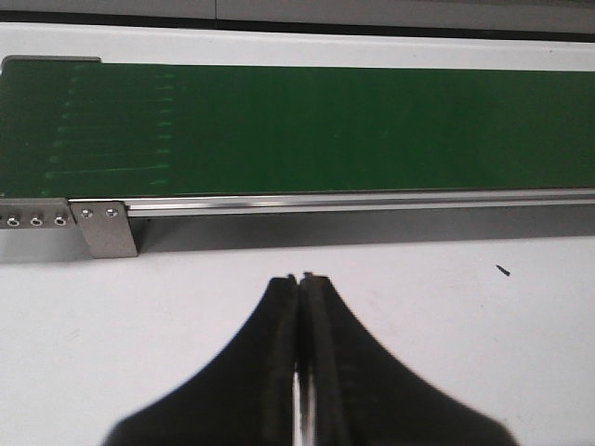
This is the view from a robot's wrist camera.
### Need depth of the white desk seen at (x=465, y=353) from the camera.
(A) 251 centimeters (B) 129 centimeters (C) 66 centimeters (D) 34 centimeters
D

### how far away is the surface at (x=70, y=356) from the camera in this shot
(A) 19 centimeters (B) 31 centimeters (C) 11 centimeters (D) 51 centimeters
B

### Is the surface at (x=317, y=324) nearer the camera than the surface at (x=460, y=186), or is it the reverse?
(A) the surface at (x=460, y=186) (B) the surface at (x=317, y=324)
B

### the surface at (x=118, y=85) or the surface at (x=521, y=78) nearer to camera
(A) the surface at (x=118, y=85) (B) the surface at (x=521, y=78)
A

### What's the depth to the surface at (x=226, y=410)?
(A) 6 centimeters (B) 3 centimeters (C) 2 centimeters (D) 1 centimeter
A

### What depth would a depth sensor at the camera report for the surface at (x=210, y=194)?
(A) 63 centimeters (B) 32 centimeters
B

